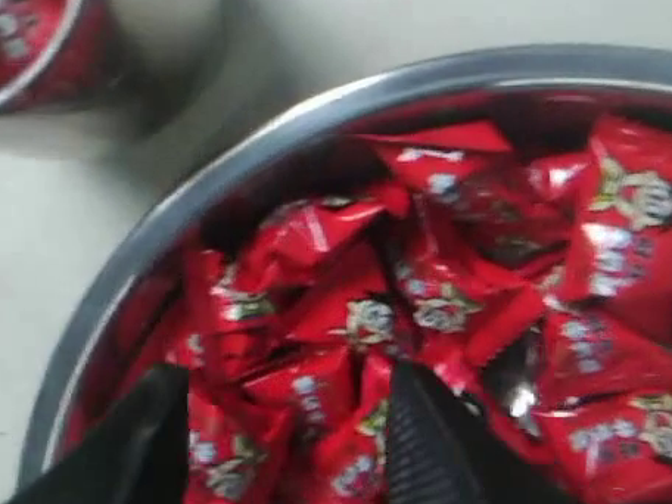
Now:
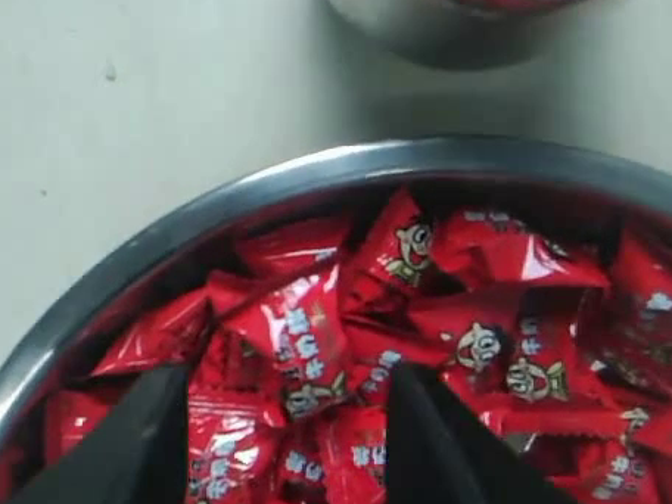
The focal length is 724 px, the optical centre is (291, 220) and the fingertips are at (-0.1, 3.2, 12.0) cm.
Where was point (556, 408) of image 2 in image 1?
[487, 320]
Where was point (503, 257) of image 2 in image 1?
[296, 244]
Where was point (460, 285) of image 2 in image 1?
[299, 285]
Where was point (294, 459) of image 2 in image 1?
out of view
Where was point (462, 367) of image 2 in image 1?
[372, 346]
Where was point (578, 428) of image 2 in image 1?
[516, 323]
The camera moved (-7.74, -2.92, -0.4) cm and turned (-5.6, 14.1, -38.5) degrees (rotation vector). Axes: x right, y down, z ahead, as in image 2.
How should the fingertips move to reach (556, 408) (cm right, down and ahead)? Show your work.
Match in image 1: (487, 320)
Lens distortion: small
With the camera's turn undone = (487, 320) rotated by (5.6, -14.1, 38.5) degrees = (238, 291)
Disparity in x = 238 - 556 = -318 px
Pixels from centre = 238 - 291 = -53 px
Depth = (focal length * move right - pixels from centre * move ahead) / disparity = (724 * (-7.74) - (-53) * (-0.4)) / (-318) = (-5603.76 - 21.2) / (-318) = -5624.96 / (-318) = 17.7 cm
Right of the camera = (x - centre x) * depth / focal length = (556 - 291) * 17.7 / 724 = 6.5 cm
Down from the camera = (y - centre y) * depth / focal length = (408 - 220) * 17.7 / 724 = 4.6 cm
Offset = (right, down, depth) - fingertips = (6.5, 4.6, 17.7) - (-0.1, 3.2, 12.0) = (6.6, 1.4, 5.7) cm
Between the fingers? no
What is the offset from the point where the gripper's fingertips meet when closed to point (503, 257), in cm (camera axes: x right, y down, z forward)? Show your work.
Match in image 1: (296, 244)
Lens distortion: small
With the camera's turn undone = (296, 244) rotated by (5.6, -14.1, 38.5) degrees = (134, 116)
Disparity in x = 134 - 503 = -369 px
Pixels from centre = 134 - 291 = -157 px
Depth = (focal length * move right - pixels from centre * move ahead) / disparity = (724 * (-7.74) - (-157) * (-0.4)) / (-369) = (-5603.76 - 62.8) / (-369) = -5666.56 / (-369) = 15.4 cm
Right of the camera = (x - centre x) * depth / focal length = (503 - 291) * 15.4 / 724 = 4.5 cm
Down from the camera = (y - centre y) * depth / focal length = (257 - 220) * 15.4 / 724 = 0.8 cm
Offset = (right, down, depth) - fingertips = (4.5, 0.8, 15.4) - (-0.1, 3.2, 12.0) = (4.6, -2.4, 3.4) cm
Between the fingers? no
